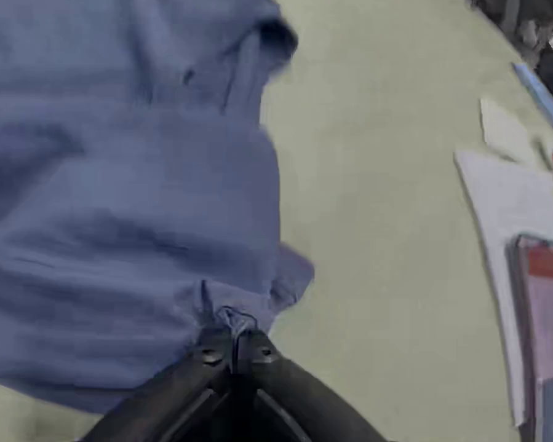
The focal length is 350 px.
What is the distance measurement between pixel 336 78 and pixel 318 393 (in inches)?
9.82

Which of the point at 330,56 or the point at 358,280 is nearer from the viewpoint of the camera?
the point at 358,280

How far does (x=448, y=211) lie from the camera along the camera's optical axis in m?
0.228

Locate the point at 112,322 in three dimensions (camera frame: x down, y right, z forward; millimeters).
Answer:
(40, -61, 121)

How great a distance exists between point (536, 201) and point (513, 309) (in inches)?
5.34

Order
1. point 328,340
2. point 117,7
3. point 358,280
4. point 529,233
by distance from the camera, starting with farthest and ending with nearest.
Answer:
point 529,233 > point 117,7 > point 358,280 > point 328,340

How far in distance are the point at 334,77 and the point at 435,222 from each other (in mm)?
139

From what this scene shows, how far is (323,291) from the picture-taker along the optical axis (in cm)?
17.1

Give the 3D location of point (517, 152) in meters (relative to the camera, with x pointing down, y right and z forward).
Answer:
(-0.063, 0.256, 0.310)

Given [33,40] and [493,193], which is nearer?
[33,40]

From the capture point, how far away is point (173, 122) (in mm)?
176

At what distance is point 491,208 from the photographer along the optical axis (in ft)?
0.810

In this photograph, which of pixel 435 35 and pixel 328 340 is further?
pixel 435 35

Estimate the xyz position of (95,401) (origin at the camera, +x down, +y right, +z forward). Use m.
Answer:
(0.070, -0.065, 0.110)

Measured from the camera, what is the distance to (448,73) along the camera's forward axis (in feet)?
1.172

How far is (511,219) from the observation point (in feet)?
0.819

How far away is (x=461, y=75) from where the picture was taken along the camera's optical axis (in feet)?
1.215

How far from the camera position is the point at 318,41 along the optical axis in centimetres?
29.6

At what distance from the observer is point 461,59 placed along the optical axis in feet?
1.329

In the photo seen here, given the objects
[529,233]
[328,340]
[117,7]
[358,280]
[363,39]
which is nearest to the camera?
[328,340]

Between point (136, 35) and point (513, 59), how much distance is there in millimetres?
685

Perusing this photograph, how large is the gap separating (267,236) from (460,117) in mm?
258

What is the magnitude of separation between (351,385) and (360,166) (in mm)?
134
